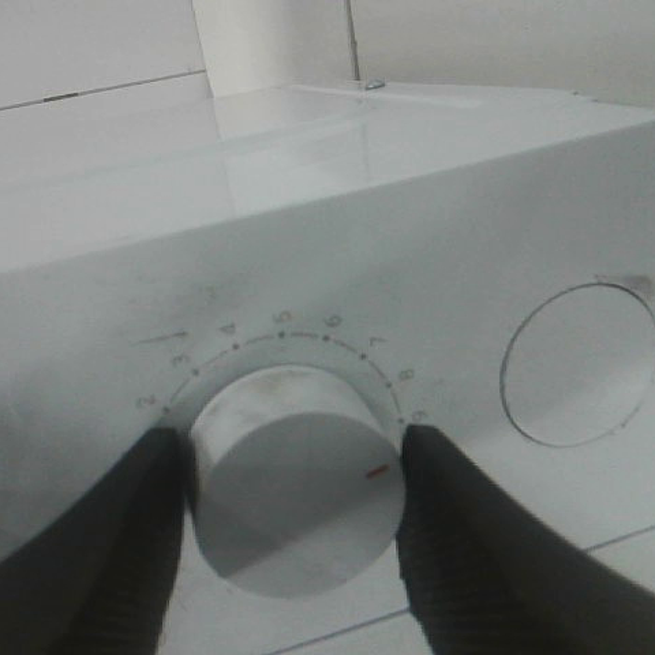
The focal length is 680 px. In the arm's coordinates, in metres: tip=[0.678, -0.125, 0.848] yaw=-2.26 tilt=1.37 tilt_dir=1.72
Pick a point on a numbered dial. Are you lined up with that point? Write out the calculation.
Numbered dial: at (295, 478)
Where the gripper would land if lowered vertically: (282, 478)
Gap right in the picture ≈ 0.002 m
Gap up in the picture ≈ 0.012 m
Picture right, in the arm's axes = (cos(yaw), sin(yaw)) = (cos(-2.26), sin(-2.26)) = (-0.636, -0.772)
Picture up, in the arm's axes = (-sin(yaw), cos(yaw)) = (0.772, -0.636)
Move = gap right · picture right + gap up · picture up = 0.002 · (-0.636, -0.772) + 0.012 · (0.772, -0.636) = (0.008, -0.009) m
Goal = tip + move = (0.678, -0.125) + (0.008, -0.009) = (0.686, -0.134) m
Length of the move = √(0.008² + (-0.009)²) = 0.012 m
Lined up (within 0.02 m)? 0.012 < 0.02, so yes
